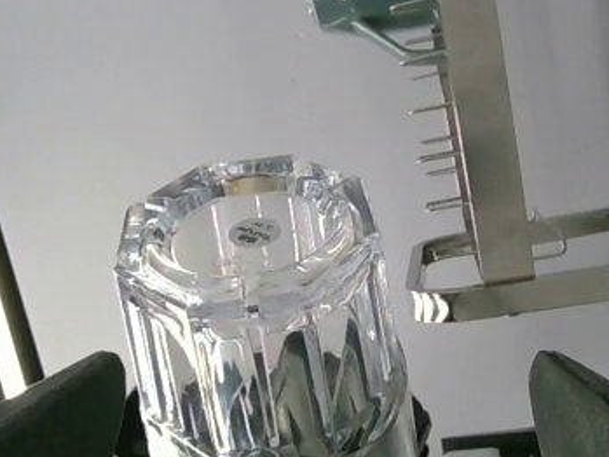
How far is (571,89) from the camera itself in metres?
0.715

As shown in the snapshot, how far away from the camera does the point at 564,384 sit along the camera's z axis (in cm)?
12.2

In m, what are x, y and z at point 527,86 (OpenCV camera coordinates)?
(0.238, -0.151, 0.723)

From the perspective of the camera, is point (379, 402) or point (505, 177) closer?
point (379, 402)

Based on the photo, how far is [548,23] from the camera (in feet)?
2.322

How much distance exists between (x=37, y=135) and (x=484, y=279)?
0.625 m

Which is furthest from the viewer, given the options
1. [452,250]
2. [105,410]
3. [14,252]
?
[14,252]

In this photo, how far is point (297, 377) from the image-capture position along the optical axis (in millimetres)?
163

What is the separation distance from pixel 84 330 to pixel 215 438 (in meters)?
0.750

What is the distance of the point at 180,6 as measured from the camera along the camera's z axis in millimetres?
773

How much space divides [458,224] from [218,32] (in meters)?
0.338

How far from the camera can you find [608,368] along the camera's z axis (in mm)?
757

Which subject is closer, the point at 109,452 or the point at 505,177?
the point at 109,452

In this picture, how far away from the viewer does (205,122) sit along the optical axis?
2.599ft

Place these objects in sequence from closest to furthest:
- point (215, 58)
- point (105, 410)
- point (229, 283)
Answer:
1. point (105, 410)
2. point (229, 283)
3. point (215, 58)

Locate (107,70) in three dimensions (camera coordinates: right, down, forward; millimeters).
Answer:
(-223, -179, 802)

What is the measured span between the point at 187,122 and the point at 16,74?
212 millimetres

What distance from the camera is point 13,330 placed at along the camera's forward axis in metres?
2.450

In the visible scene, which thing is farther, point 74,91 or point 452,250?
point 74,91

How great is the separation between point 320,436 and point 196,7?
2.231ft

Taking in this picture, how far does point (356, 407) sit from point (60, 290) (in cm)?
76.3

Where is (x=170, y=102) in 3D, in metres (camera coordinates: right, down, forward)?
(-0.151, -0.143, 0.795)

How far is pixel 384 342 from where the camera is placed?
0.601 ft
